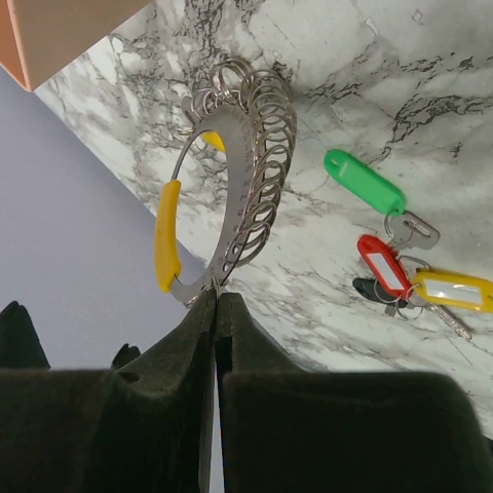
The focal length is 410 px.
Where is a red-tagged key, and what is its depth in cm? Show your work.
Location: (377, 254)
Edge pixels: (365, 235), (407, 297)
Size in the image = √((407 - 365)² + (297 - 235)²) = 75 px
Actual size ≈ 4.8 cm
Distance from the camera = focal length × actual size / size in the image = 410 × 4.8 / 75 = 26.2 cm
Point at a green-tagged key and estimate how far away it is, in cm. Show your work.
Location: (371, 187)
Edge pixels: (326, 155), (403, 211)
Size in the image = √((403 - 326)² + (211 - 155)²) = 95 px
Actual size ≈ 4.8 cm
Distance from the camera = focal length × actual size / size in the image = 410 × 4.8 / 95 = 20.7 cm
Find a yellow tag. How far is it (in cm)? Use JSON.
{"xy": [441, 288], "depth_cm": 22.0}
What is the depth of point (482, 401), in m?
0.307
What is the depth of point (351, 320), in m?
0.366
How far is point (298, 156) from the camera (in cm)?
23.2
